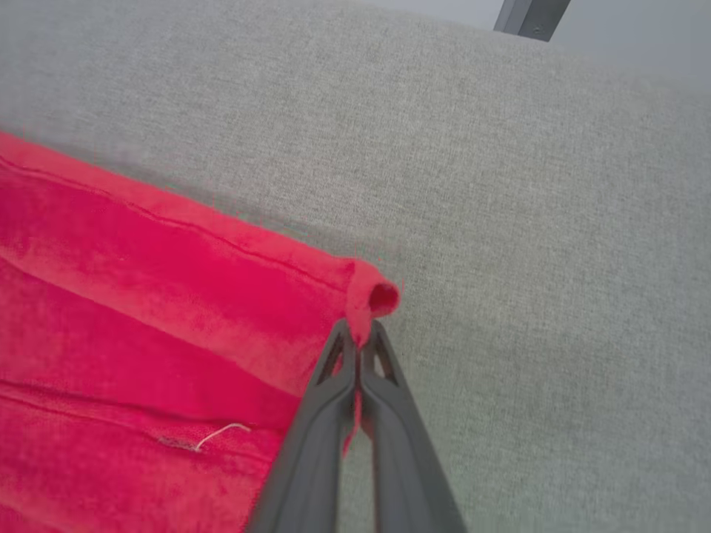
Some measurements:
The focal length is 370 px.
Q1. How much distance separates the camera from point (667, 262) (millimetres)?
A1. about 204 mm

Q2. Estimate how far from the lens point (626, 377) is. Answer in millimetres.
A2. about 183 mm

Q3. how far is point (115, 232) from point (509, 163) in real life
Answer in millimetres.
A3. about 214 mm

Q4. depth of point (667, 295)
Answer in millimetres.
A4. about 198 mm

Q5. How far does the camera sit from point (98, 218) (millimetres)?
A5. about 179 mm

